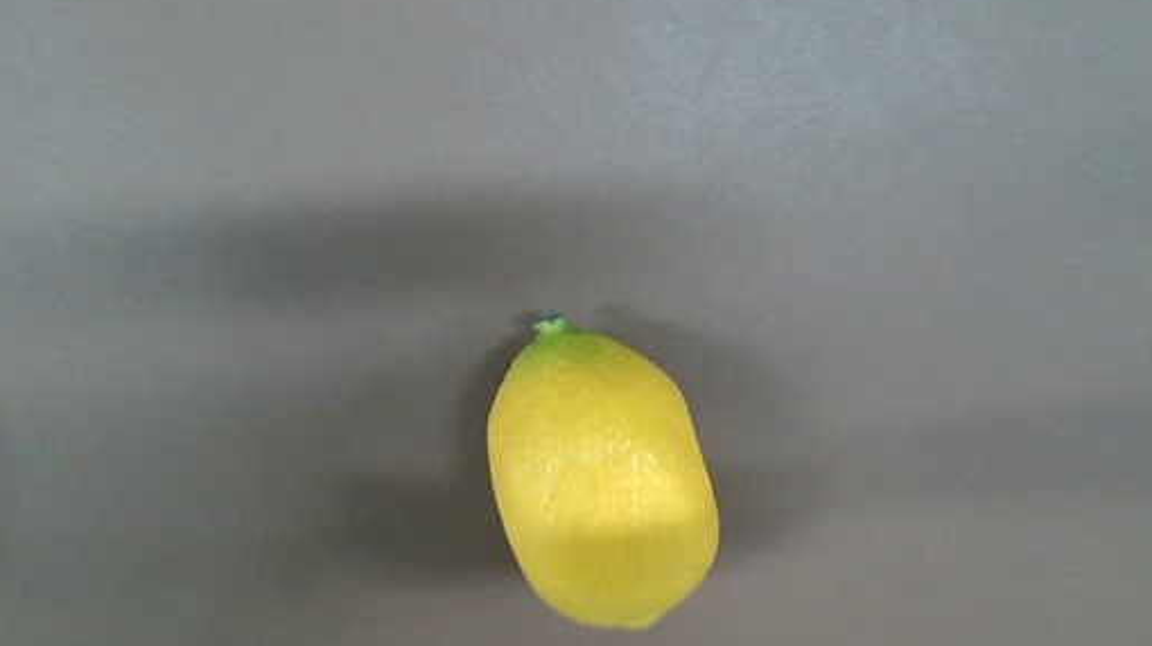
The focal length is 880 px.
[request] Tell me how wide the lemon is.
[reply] The lemon is approximately 0.058m in width.
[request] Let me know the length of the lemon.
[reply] Measured along its longest side, the lemon is about 0.094m.
